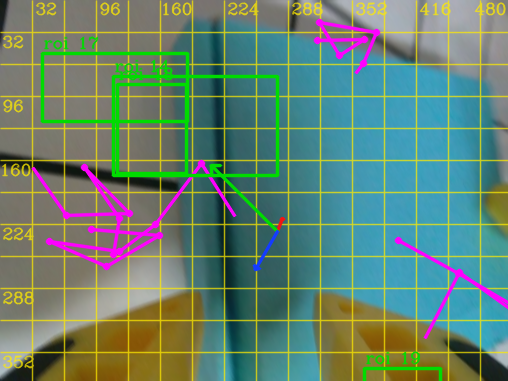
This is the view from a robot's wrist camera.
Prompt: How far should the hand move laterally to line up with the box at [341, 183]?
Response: Right: 3.2 cm.

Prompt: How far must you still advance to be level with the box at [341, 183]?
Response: 3.9 cm.

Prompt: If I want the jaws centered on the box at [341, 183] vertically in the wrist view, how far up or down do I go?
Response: Up: 2.3 cm.

